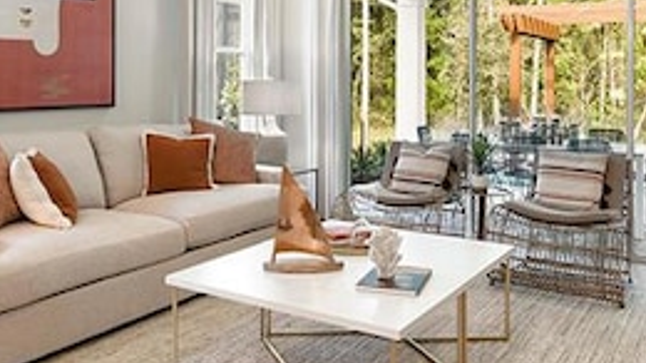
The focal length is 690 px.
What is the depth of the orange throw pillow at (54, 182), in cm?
347.9
